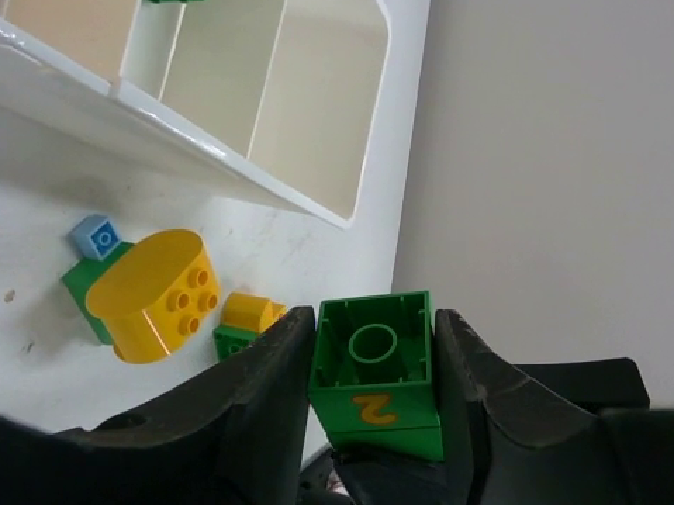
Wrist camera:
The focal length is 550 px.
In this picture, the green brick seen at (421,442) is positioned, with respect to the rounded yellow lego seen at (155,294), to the right.
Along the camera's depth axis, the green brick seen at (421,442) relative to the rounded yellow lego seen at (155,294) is closer.
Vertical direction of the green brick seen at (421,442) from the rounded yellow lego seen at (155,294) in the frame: down
